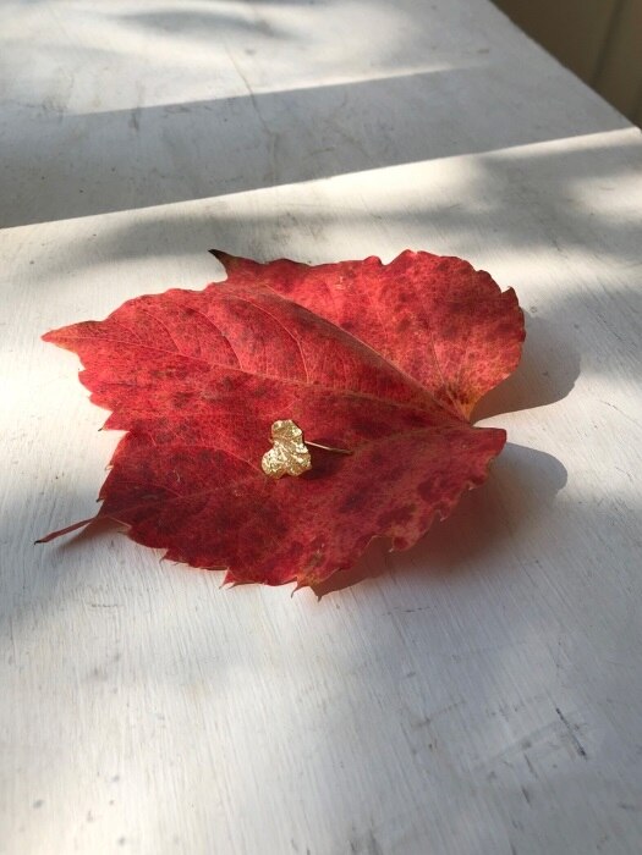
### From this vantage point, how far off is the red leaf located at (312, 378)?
24.2 cm

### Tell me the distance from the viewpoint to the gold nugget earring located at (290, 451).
22.5 cm

